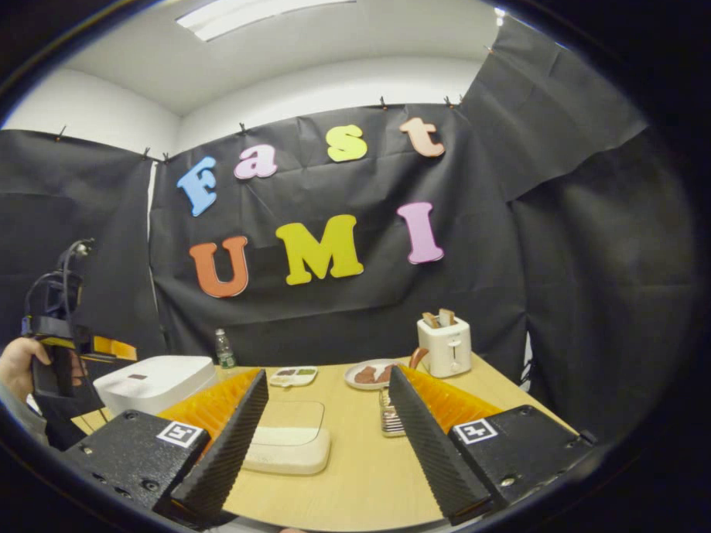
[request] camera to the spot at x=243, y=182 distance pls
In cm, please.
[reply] About 107.0 cm from the camera.
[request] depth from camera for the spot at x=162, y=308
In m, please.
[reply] Approximately 0.973 m.
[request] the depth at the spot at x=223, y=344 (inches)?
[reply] It's roughly 29.6 in from the lens.
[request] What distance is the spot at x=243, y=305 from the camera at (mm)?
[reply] Depth: 1038 mm.
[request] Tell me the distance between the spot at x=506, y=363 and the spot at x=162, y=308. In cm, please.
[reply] Estimated: 178.6 cm.
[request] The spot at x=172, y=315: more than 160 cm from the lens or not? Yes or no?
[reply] No.
